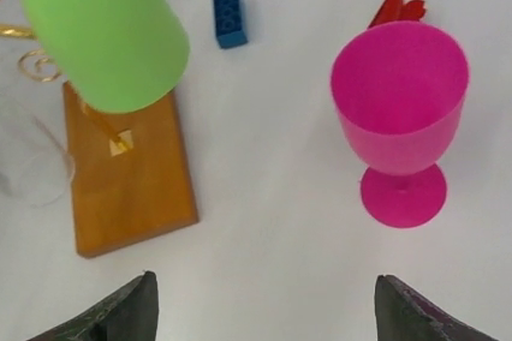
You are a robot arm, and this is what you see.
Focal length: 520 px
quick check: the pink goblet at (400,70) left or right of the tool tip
right

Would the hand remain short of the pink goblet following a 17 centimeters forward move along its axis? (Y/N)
Y

